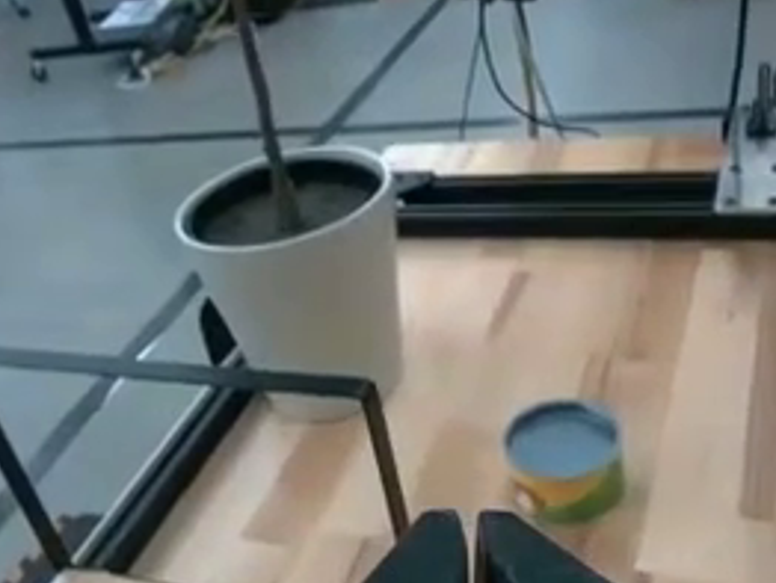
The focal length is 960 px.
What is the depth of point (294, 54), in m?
4.212
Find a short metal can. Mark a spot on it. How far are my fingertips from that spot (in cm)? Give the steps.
Where the fingertips would meet: pixel (470, 552), depth ≈ 11.0 cm
Short metal can: pixel (561, 436), depth ≈ 51.9 cm
Ahead = object depth - fingertip depth = 51.9 - 11.0 = 40.9 cm
Right of the fingertips ≈ 8.7 cm
Down from the fingertips ≈ 0.9 cm
Straight-line distance = √(ahead² + right² + down²) = √(40.9² + 8.7² + 0.9²) = 41.8 cm
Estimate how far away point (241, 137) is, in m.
3.521
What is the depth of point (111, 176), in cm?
347.1
